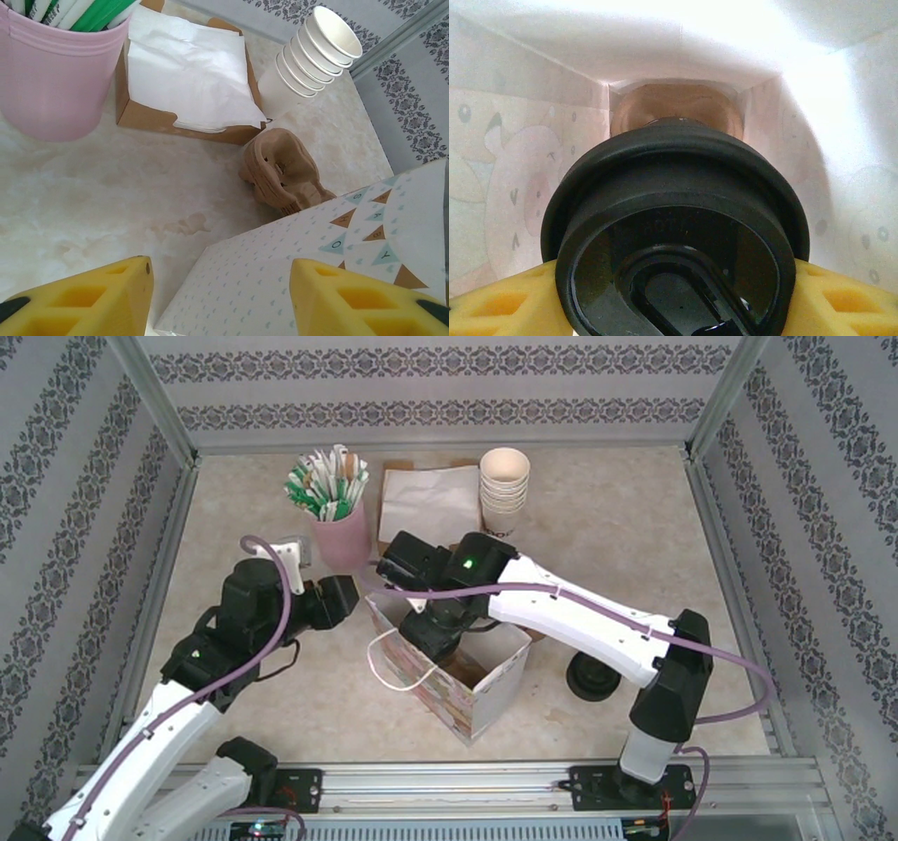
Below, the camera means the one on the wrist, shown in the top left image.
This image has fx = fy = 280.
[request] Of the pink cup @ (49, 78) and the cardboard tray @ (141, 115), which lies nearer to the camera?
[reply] The pink cup
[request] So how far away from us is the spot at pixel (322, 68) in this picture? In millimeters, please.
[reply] ~364 mm
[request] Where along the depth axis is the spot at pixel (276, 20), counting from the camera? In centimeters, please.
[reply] ~65.0 cm
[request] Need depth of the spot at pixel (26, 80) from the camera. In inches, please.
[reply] ~8.9 in
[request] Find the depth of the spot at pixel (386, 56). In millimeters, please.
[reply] ~795 mm
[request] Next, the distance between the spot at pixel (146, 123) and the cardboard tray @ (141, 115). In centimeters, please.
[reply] ~1.7 cm
